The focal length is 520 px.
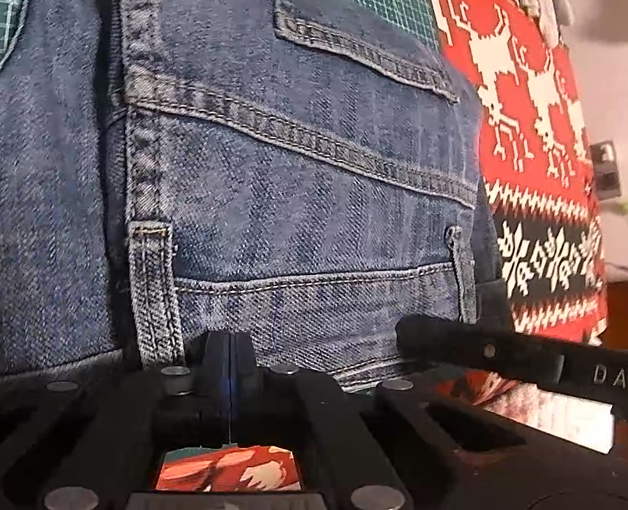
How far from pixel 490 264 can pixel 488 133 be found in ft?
0.415

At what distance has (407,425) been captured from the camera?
0.086m

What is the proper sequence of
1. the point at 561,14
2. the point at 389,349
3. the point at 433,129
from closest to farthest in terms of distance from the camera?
the point at 389,349
the point at 433,129
the point at 561,14

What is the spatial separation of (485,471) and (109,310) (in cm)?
10.9

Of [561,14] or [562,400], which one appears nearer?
[562,400]

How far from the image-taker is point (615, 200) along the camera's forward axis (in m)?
1.381

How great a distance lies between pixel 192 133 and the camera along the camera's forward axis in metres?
0.154

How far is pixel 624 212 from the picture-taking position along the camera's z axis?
53.71 inches

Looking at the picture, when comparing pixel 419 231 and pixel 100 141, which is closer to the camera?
pixel 100 141

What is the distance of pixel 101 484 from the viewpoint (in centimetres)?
5.9

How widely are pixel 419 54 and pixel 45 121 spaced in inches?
7.53

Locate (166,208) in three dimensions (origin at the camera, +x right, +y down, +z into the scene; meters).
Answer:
(-0.043, -0.013, 0.147)

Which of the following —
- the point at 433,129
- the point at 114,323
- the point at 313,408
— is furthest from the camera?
the point at 433,129

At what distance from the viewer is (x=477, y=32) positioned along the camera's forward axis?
38.3cm

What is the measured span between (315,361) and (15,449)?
13.8cm

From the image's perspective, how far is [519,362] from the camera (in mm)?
190

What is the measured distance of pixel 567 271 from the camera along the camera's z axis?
0.448 meters

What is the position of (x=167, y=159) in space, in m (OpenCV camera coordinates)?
(-0.044, -0.029, 0.149)

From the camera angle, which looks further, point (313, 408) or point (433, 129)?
point (433, 129)

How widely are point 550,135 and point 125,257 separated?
1.454ft

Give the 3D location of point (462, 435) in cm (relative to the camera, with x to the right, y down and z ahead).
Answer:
(2.8, 3.3, 8.8)

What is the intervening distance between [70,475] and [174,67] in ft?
0.420

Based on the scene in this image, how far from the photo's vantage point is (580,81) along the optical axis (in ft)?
4.836
